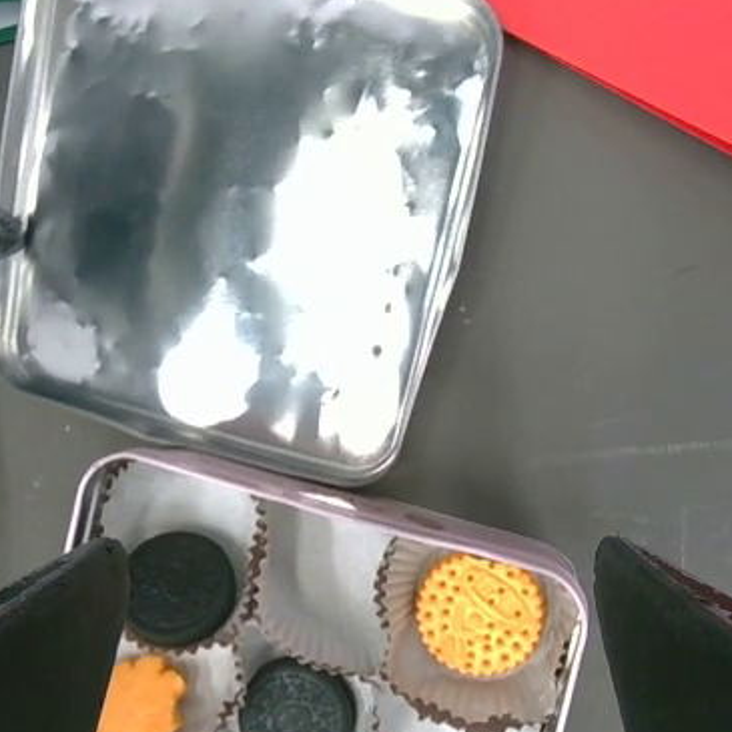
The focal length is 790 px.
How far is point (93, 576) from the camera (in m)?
0.130
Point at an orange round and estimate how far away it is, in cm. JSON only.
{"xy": [480, 606], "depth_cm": 28.5}
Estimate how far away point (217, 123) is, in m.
0.308
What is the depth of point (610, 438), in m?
0.300
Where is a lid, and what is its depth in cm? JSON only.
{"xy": [243, 145], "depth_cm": 30.9}
